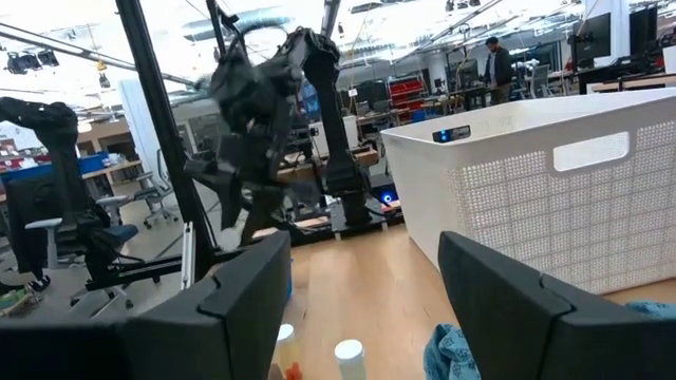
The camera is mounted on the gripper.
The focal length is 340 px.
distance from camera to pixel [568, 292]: 0.066 m
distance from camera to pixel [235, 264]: 0.080 m
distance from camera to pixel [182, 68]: 5.248 m
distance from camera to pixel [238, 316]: 0.064 m
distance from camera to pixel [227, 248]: 0.815 m
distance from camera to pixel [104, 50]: 4.935 m
